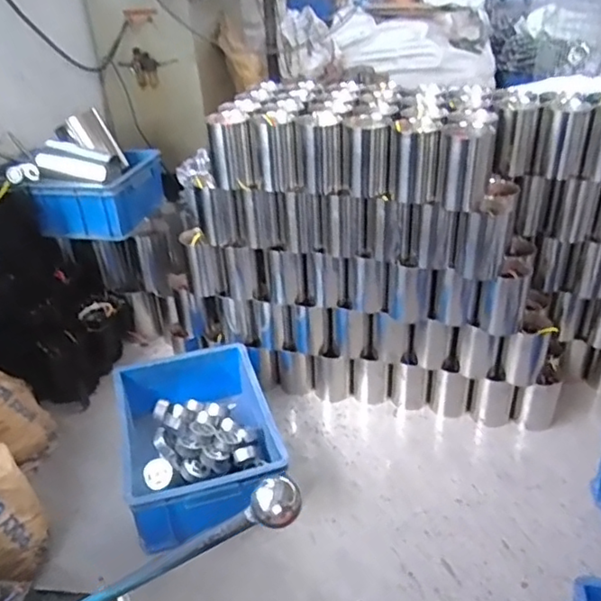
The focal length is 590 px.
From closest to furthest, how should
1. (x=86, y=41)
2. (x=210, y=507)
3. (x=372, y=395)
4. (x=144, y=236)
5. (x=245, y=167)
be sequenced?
1. (x=210, y=507)
2. (x=245, y=167)
3. (x=372, y=395)
4. (x=144, y=236)
5. (x=86, y=41)

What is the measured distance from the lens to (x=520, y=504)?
1.118m

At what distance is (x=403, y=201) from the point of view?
111.7 centimetres

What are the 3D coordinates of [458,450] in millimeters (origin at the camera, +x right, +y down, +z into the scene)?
(338, 322, 1255)

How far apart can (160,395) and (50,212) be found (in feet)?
1.786

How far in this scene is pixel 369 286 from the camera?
1242 millimetres

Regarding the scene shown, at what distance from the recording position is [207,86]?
241.2 centimetres

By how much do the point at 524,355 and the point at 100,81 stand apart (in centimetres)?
187.1

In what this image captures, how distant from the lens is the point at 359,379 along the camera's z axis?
1378 millimetres

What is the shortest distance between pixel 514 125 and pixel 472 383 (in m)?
0.535

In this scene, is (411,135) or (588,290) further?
(588,290)

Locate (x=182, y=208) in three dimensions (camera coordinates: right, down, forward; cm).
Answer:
(-33.0, -25.6, 167.3)

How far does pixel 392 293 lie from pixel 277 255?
0.834ft

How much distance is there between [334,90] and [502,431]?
0.834 m

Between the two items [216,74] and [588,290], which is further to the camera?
[216,74]

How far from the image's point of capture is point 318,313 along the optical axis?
1316 mm

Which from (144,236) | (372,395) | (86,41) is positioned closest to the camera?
(372,395)

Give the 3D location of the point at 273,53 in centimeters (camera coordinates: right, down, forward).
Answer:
(-8.7, -79.4, 194.3)

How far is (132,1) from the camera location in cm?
221.3

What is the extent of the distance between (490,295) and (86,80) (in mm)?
1719

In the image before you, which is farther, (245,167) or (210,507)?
(245,167)

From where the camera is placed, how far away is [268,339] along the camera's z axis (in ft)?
4.529

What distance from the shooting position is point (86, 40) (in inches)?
89.71
